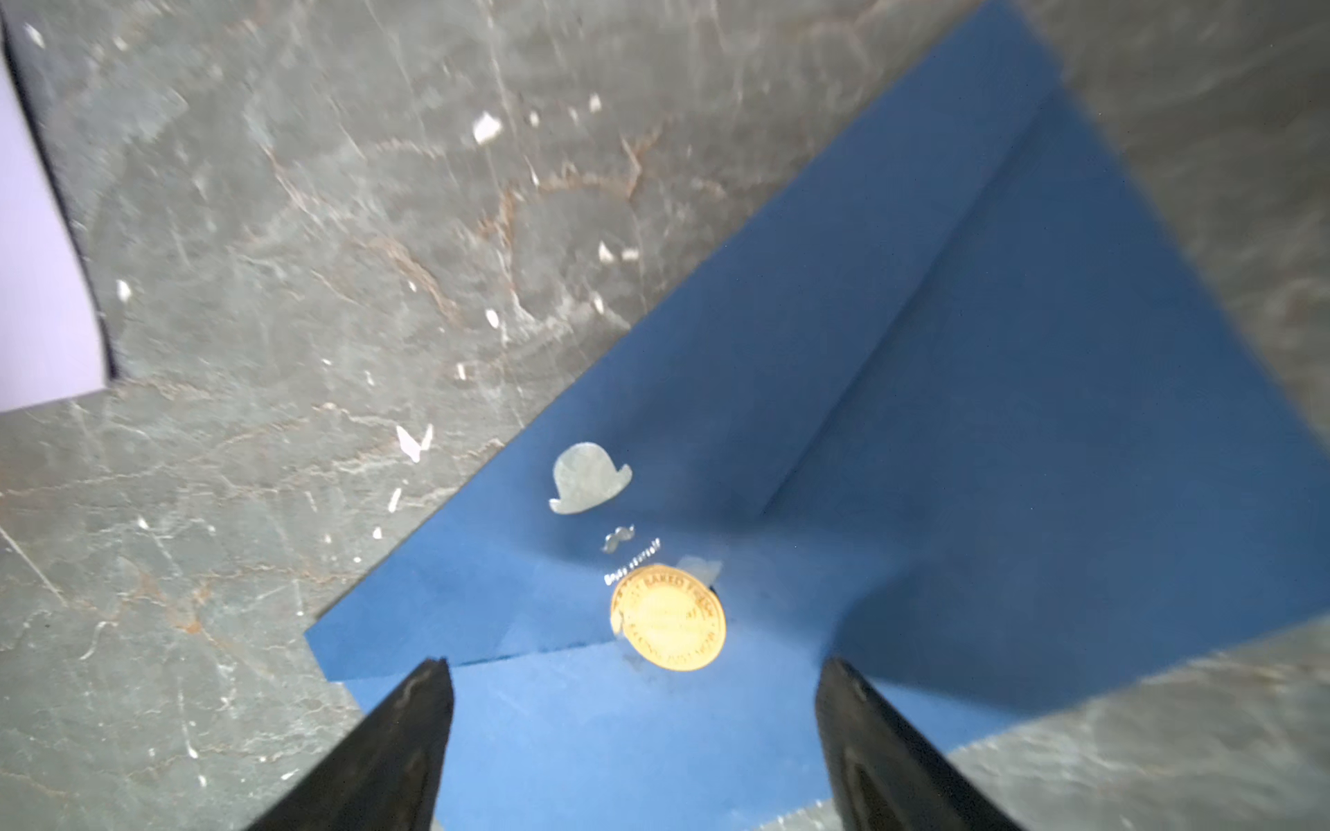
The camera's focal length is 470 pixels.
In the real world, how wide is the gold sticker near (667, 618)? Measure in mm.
Maybe 28 millimetres.

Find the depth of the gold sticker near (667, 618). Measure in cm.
Approximately 11.2 centimetres.

